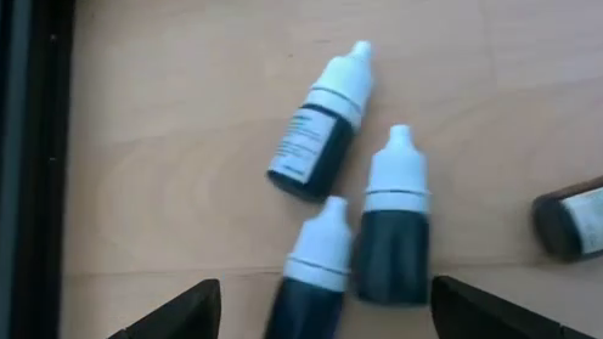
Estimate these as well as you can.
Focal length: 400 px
In the camera picture, the jaws need to travel toward the white cap near column 320, row 256 by going up.
The small bottle near column 314, row 283 has a depth from the camera of 10 centimetres.
